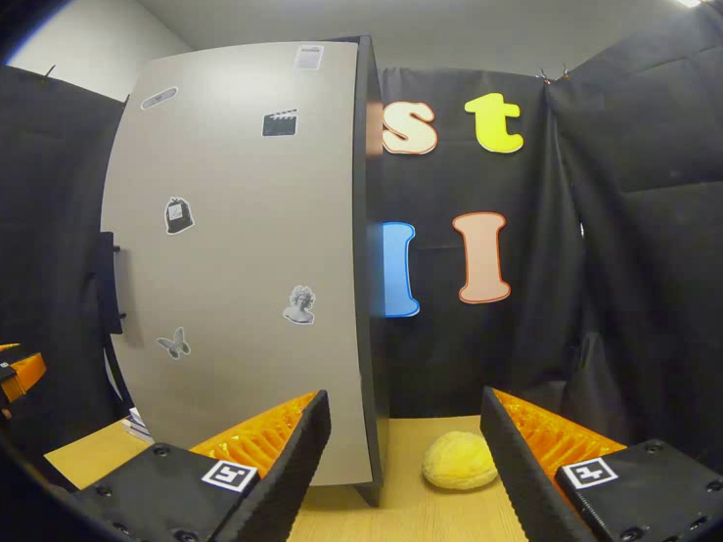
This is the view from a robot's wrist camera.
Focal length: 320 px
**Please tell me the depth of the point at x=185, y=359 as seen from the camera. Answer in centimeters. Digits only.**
33.9

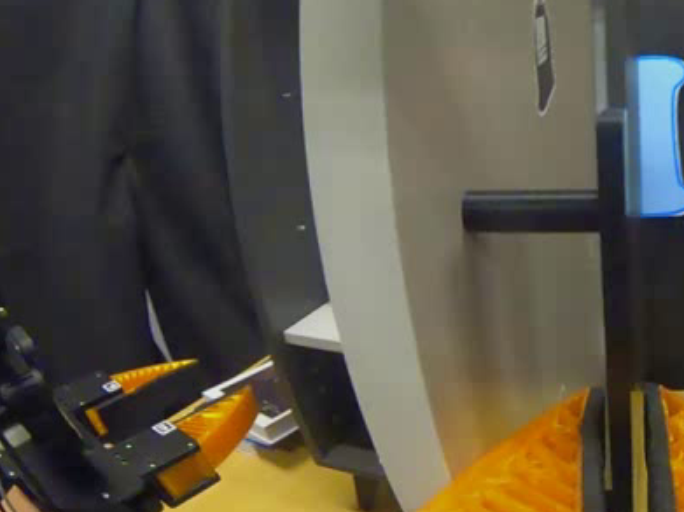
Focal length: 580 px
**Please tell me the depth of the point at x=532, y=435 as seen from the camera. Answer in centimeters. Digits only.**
11.6

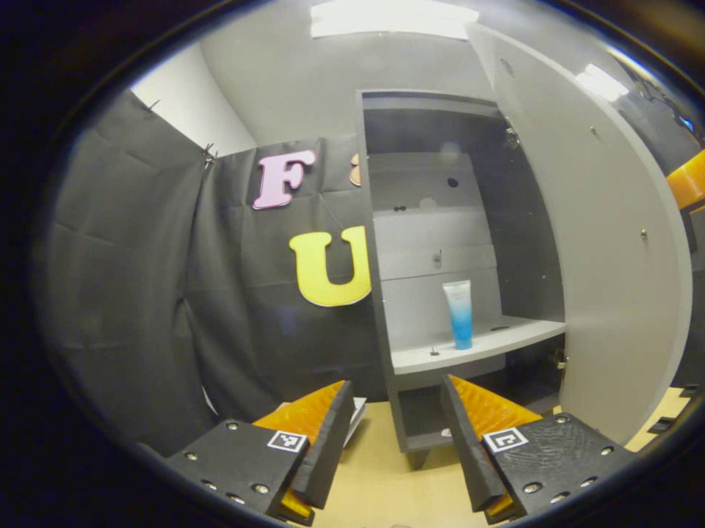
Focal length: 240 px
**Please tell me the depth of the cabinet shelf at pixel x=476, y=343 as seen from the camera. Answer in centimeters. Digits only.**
38.4

